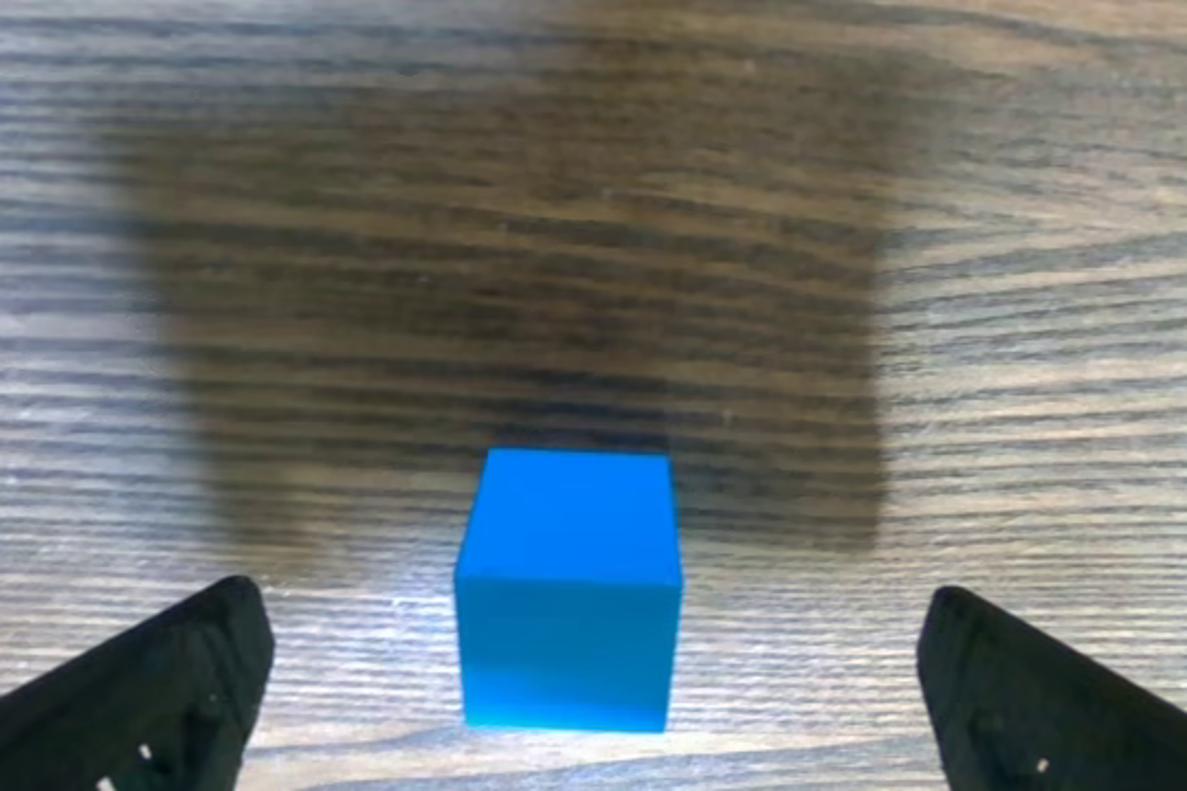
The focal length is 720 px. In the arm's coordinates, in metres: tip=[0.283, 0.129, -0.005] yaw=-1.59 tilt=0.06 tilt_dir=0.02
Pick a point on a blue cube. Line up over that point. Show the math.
Blue cube: at (568, 587)
Where the gripper would land: (592, 623)
Offset right in the image ≈ -0.003 m
Offset up in the image ≈ 0.018 m
Image right, in the arm's axes = (cos(yaw), sin(yaw)) = (cos(-1.59), sin(-1.59)) = (-0.019, -1.000)
Image up, in the arm's axes = (-sin(yaw), cos(yaw)) = (1.000, -0.019)
Move = offset right × image right + offset up × image up = -0.003 × (-0.019, -1.000) + 0.018 × (1.000, -0.019) = (0.018, 0.003) m
Goal = tip + move = (0.283, 0.129) + (0.018, 0.003) = (0.301, 0.132) m
Length of the move = √(0.018² + 0.003²) = 0.018 m
Lined up before moving (within 0.02 m)? 0.018 < 0.02, so yes
